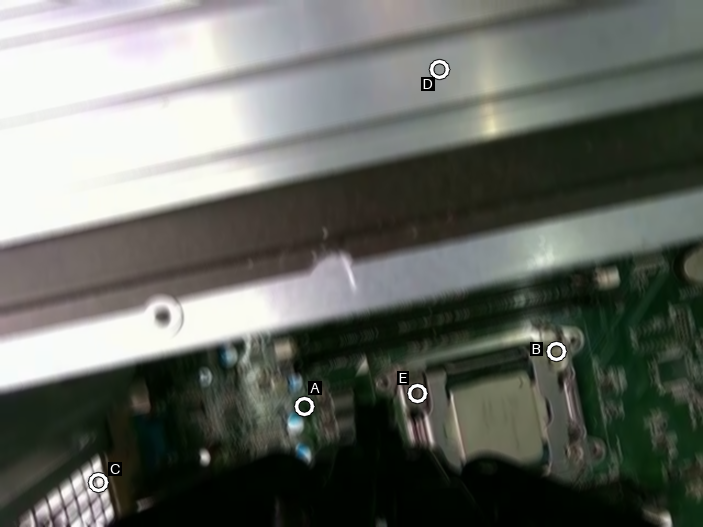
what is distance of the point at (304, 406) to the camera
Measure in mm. 208 millimetres
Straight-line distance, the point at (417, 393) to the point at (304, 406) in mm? 54 millimetres
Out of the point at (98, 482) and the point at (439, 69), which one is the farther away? the point at (439, 69)
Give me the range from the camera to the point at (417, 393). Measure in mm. 203 millimetres
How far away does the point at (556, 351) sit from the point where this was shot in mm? 203 millimetres
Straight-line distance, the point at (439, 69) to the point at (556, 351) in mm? 146 millimetres
